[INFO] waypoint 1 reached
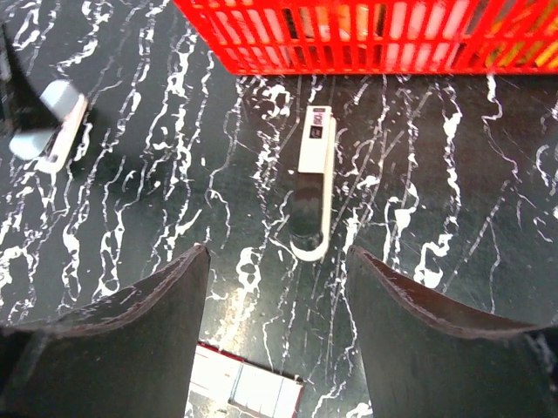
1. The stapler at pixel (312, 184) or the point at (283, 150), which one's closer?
the stapler at pixel (312, 184)
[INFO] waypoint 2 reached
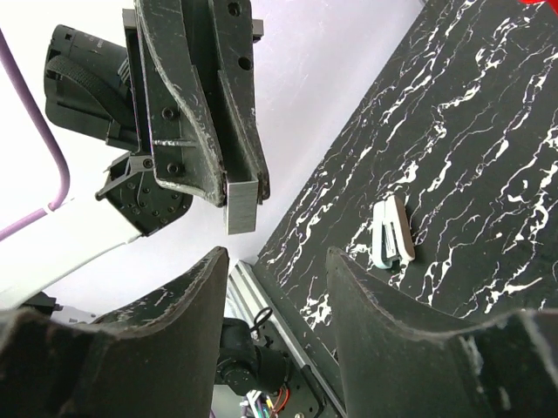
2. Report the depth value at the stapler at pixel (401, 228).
46.7 cm
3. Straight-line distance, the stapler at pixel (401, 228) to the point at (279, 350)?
27.9 cm
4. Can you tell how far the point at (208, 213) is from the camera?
73.5 cm
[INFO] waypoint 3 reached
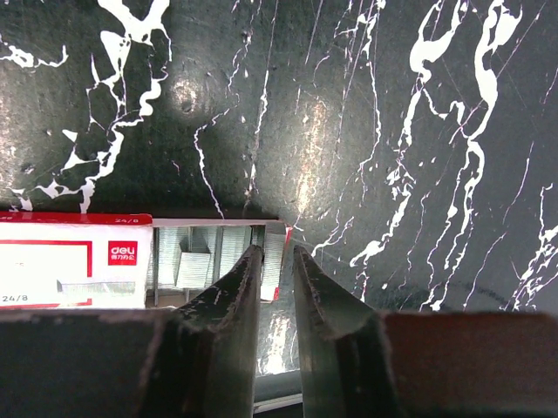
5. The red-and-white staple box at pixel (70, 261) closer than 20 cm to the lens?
yes
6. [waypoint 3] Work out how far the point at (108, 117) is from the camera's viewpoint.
12.0 cm
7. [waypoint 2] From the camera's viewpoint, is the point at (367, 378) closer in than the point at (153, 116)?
yes
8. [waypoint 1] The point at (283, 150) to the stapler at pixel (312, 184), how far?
9.0 cm
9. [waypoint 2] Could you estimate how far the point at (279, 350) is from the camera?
55.7 cm
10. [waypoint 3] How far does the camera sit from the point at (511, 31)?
17.2 cm
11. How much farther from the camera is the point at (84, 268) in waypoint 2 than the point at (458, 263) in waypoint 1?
37.1 cm
